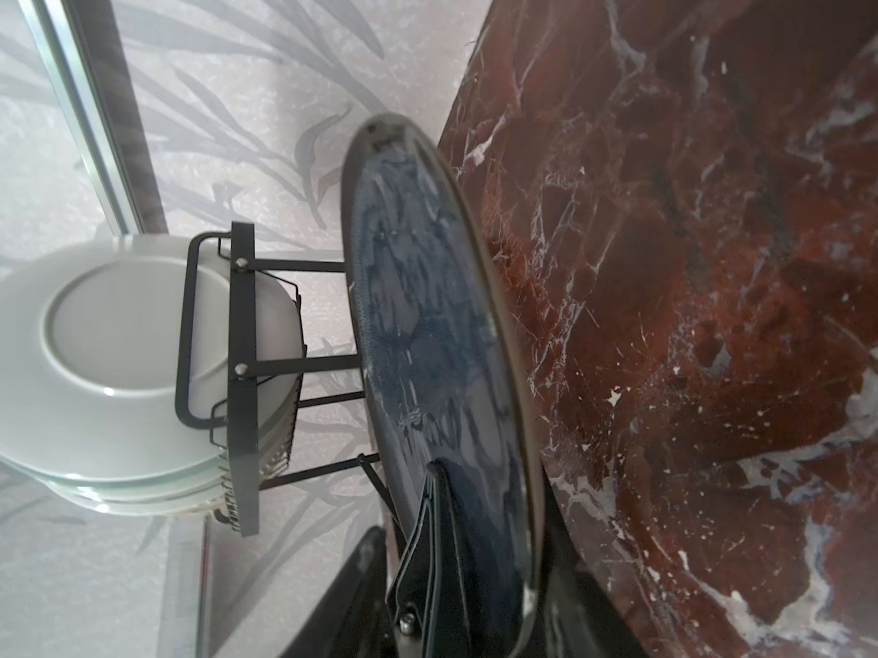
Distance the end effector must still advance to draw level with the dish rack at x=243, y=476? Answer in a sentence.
The forward offset of the dish rack at x=243, y=476 from the gripper's fingertips along the tool axis is 0.131 metres.

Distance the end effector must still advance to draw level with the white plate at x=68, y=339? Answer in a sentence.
The forward offset of the white plate at x=68, y=339 from the gripper's fingertips along the tool axis is 0.145 metres.

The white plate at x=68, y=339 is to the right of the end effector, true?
No

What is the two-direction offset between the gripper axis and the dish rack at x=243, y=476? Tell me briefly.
Go 0.157 metres left and 0.119 metres down.

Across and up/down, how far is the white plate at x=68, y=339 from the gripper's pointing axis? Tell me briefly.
You'd move 0.252 metres left and 0.022 metres down.

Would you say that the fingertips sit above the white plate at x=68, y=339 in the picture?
No.

